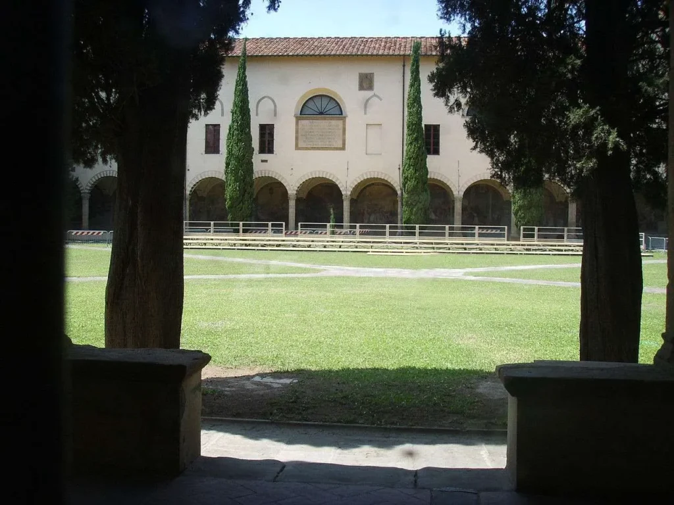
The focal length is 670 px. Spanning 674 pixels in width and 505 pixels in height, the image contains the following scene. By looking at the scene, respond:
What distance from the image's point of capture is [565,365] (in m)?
3.20

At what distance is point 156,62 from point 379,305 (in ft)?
27.2

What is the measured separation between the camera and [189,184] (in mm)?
35000

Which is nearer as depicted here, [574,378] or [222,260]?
[574,378]

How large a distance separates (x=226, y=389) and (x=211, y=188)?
3128 centimetres

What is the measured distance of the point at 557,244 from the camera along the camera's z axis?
29844 mm

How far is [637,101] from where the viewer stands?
17.0 ft

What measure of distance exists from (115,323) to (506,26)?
4034 millimetres

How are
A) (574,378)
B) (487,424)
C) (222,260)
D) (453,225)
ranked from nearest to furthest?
(574,378) < (487,424) < (222,260) < (453,225)

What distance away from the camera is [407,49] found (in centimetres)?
3306

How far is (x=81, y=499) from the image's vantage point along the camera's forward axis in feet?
9.14

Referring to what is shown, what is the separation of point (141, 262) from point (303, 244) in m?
25.0

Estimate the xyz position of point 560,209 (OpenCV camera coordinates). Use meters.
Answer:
(11.59, -2.24, 34.75)

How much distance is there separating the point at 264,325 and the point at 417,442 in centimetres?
580

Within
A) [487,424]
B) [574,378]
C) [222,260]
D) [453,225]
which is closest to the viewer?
[574,378]

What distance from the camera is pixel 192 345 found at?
8562mm

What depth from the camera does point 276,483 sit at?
3012 millimetres

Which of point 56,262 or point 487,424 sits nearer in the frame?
point 56,262

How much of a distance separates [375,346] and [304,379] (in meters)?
2.06

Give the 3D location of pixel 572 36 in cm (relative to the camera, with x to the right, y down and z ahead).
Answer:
(193, -178, 551)

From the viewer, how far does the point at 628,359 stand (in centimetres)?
536

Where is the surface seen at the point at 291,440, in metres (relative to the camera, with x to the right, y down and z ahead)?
(-0.32, 1.30, 4.62)

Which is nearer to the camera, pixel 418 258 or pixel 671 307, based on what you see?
pixel 671 307
